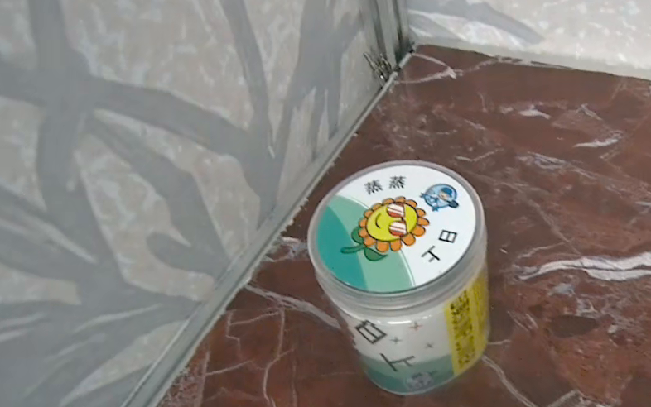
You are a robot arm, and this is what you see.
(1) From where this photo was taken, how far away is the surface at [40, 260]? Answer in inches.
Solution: 14 inches or so.
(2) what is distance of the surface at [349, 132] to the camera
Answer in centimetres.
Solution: Close to 47 centimetres.
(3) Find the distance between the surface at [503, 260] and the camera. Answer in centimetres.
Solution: That's 34 centimetres.
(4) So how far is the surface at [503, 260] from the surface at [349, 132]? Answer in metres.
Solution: It's about 0.18 metres.
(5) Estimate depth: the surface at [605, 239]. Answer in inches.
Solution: 13 inches, roughly.
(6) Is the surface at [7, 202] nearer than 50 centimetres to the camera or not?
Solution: Yes.
